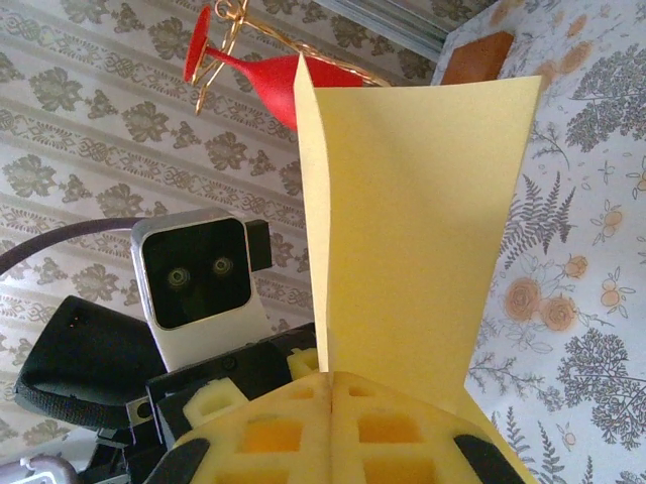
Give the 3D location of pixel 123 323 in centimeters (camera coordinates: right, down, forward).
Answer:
(-11.4, 4.6, 22.0)

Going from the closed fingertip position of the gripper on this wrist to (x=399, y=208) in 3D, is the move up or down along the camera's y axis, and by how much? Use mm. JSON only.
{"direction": "up", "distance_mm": 44}

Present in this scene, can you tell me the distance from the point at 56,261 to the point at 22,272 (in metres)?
0.050

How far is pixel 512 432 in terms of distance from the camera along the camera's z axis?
12.57 inches

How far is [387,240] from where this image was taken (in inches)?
4.13

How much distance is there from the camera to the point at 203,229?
16.0 centimetres

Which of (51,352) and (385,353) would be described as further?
(51,352)

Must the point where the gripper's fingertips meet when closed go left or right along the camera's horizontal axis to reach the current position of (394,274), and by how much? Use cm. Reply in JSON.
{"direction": "right", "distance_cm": 1.7}

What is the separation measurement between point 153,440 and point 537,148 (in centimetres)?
40.2

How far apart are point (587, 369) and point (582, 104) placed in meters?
0.233

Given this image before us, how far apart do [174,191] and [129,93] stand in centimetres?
16.9

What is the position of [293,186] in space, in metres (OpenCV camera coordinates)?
(-0.059, -0.101, 0.715)

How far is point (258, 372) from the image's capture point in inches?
6.51

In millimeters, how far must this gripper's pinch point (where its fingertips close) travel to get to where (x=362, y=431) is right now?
26

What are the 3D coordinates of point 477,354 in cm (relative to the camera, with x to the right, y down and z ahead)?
(14.8, 11.0, 38.2)

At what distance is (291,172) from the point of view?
711 millimetres

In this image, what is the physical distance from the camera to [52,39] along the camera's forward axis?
59.8cm

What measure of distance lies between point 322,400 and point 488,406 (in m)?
0.333

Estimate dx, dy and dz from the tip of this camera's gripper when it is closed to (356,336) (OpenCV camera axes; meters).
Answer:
(0.007, -0.010, 0.015)

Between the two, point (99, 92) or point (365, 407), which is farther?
point (99, 92)

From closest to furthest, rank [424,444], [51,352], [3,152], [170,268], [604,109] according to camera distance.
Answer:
[424,444], [170,268], [51,352], [604,109], [3,152]

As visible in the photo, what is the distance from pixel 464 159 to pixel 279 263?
63.9 cm

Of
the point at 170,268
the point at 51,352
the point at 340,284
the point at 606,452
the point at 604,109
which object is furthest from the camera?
the point at 604,109

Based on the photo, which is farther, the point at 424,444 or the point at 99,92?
the point at 99,92

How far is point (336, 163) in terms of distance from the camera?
3.96 inches

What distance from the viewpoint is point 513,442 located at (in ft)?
1.034

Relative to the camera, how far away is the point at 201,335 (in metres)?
0.171
